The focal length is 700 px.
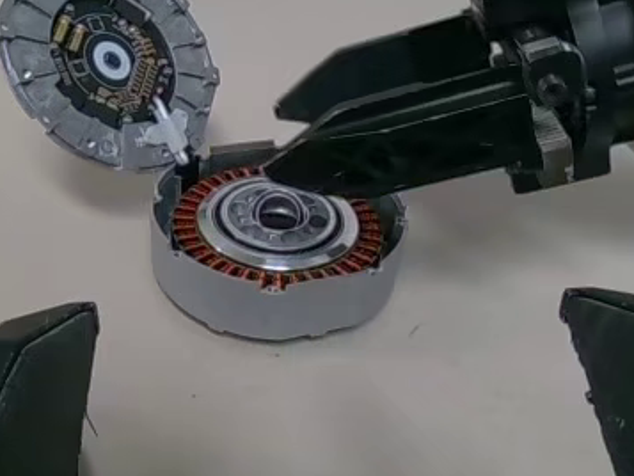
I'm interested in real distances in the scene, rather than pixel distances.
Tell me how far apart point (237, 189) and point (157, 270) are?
42 millimetres

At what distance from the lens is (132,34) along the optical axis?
25.5cm

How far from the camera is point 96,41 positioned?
24.5 centimetres

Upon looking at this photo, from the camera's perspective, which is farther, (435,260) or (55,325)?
(435,260)

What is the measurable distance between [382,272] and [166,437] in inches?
3.37

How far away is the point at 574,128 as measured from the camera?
0.623 feet

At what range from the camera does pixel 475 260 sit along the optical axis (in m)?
0.270

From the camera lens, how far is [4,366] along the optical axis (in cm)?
7.3

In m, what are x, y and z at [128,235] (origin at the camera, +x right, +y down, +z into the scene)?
(-0.069, -0.001, 0.252)

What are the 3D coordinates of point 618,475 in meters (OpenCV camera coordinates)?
(0.039, 0.031, 0.095)

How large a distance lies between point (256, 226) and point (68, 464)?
0.149 m

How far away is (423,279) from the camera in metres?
0.257

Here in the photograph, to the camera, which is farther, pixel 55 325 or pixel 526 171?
pixel 526 171

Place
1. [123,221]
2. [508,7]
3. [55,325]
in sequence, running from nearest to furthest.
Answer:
[55,325] < [508,7] < [123,221]

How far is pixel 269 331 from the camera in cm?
21.8

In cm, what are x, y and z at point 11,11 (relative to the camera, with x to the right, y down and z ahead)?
(-10.0, -7.5, 22.2)

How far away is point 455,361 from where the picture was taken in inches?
8.94

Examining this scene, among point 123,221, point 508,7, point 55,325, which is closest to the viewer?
point 55,325

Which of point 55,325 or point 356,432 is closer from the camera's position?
point 55,325

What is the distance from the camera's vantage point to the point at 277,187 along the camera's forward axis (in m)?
0.251

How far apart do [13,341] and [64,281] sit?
0.518ft

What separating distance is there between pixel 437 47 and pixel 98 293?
0.439 ft

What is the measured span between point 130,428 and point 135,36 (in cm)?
14.6
